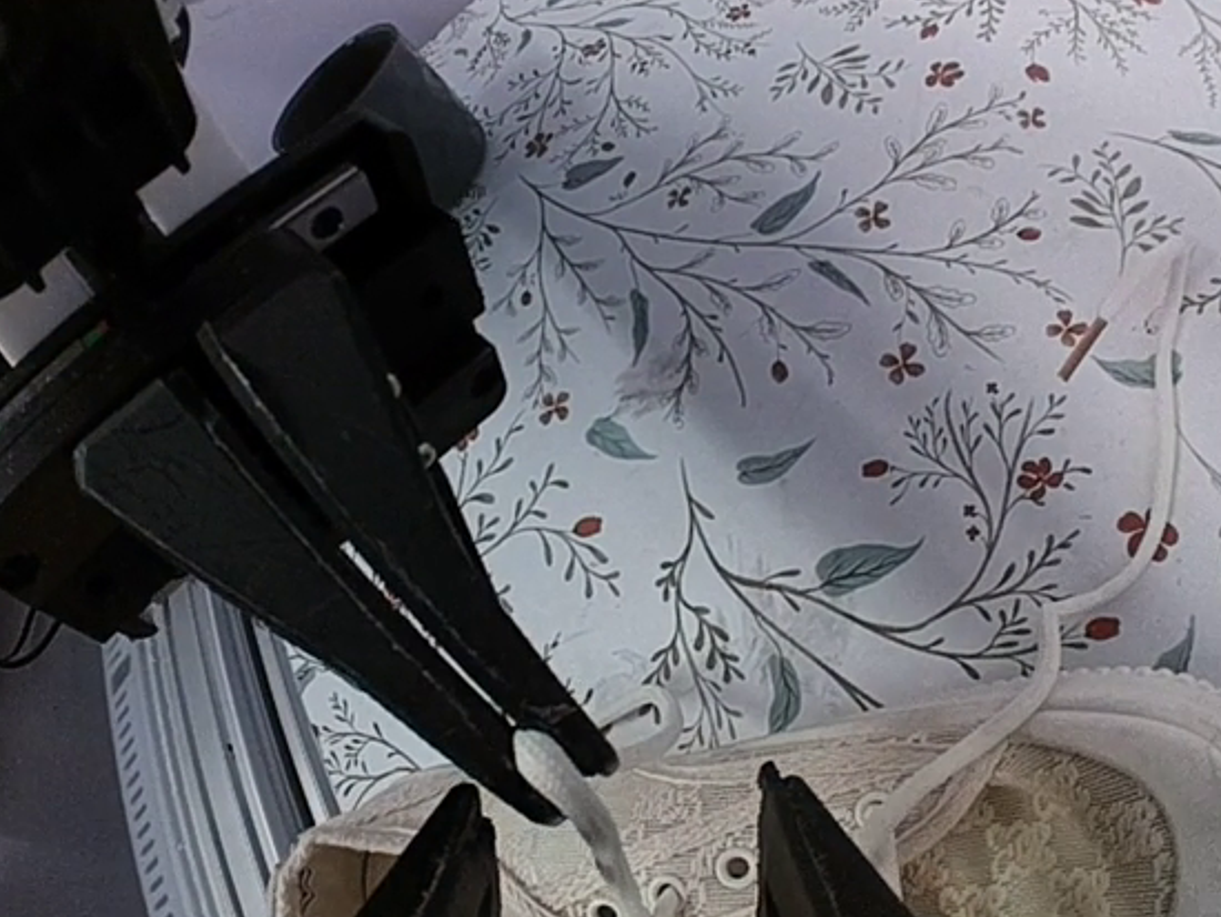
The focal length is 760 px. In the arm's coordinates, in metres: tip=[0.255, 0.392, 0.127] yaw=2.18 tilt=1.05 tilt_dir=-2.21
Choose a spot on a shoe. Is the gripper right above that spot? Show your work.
Shoe: pixel (1060, 818)
Where the gripper would land: (626, 813)
Gap right in the picture ≈ 0.059 m
Gap up in the picture ≈ -0.010 m
Picture right, in the arm's axes = (cos(yaw), sin(yaw)) = (cos(2.18), sin(2.18)) = (-0.572, 0.820)
Picture up, in the arm's axes = (-sin(yaw), cos(yaw)) = (-0.820, -0.572)
Move = gap right × picture right + gap up × picture up = 0.059 × (-0.572, 0.820) + (-0.010) × (-0.820, -0.572) = (-0.026, 0.054) m
Target = tip + move = (0.255, 0.392) + (-0.026, 0.054) = (0.229, 0.446) m
Distance to move = √((-0.026)² + 0.054²) = 0.060 m
Lined up (within 0.02 m)? 0.060 ≥ 0.02, so no
